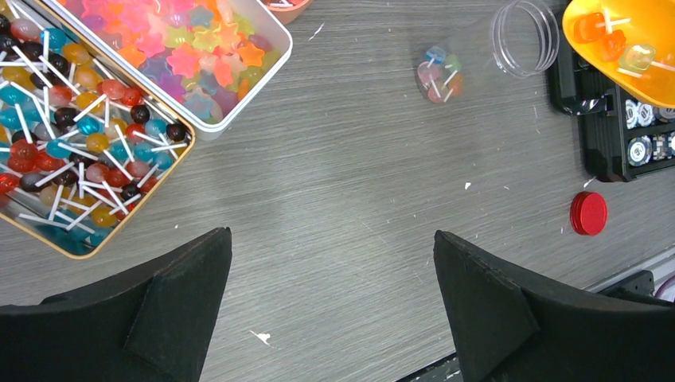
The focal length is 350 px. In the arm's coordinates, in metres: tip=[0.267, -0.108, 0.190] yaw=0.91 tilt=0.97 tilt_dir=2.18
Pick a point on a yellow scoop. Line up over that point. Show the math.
Yellow scoop: at (650, 85)
Going straight down, the gripper lands at: (256, 218)
Error right in the picture ≈ 0.264 m
Error up in the picture ≈ 0.103 m
Picture right, in the arm's axes = (cos(yaw), sin(yaw)) = (cos(0.91), sin(0.91)) = (0.614, 0.790)
Picture up, in the arm's axes = (-sin(yaw), cos(yaw)) = (-0.790, 0.614)
Move = error right × picture right + error up × picture up = 0.264 × (0.614, 0.790) + 0.103 × (-0.790, 0.614) = (0.081, 0.272) m
Target = tip + move = (0.267, -0.108) + (0.081, 0.272) = (0.348, 0.164) m
Distance to move = √(0.081² + 0.272²) = 0.284 m
Lined up before the move (within 0.02 m)? 0.284 ≥ 0.02, so no
